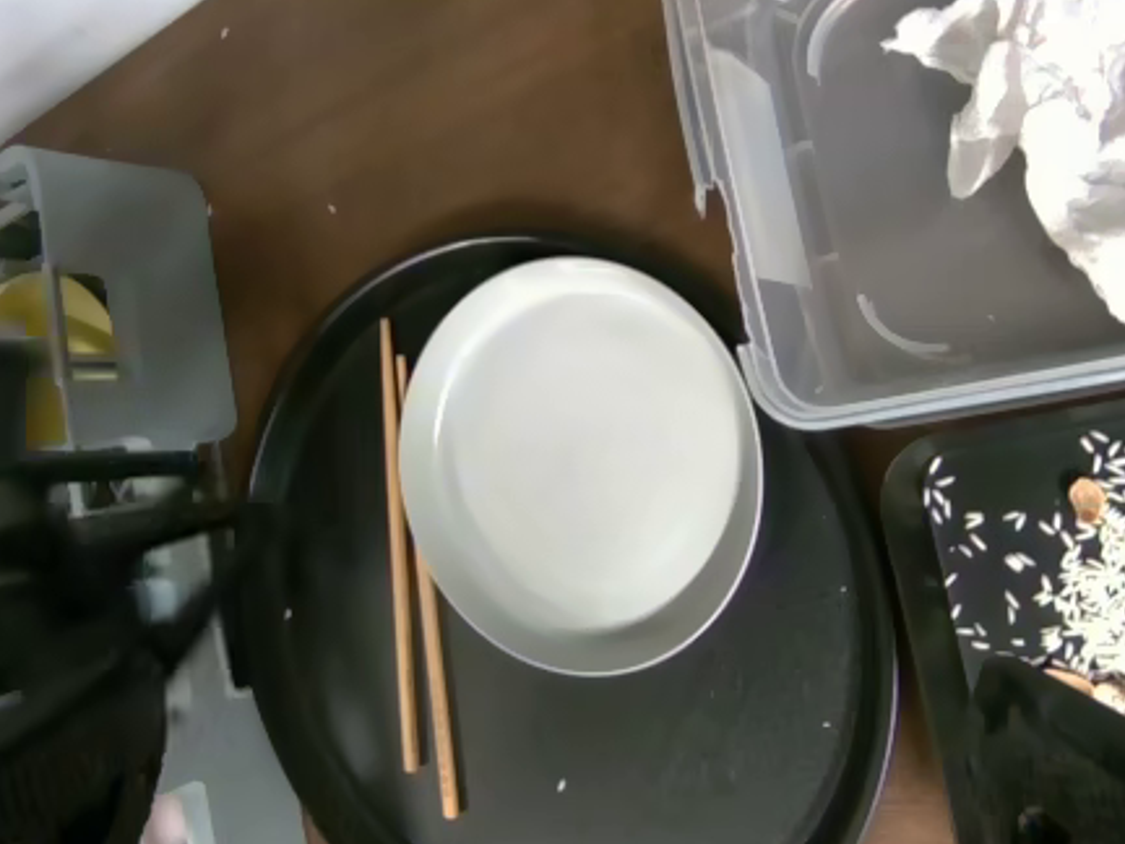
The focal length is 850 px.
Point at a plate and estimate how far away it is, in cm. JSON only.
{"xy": [582, 470], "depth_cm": 39.3}
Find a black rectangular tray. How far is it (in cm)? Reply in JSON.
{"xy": [1016, 457], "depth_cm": 30.7}
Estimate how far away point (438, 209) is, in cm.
43.9
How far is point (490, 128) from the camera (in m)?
0.42
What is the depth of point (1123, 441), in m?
0.29
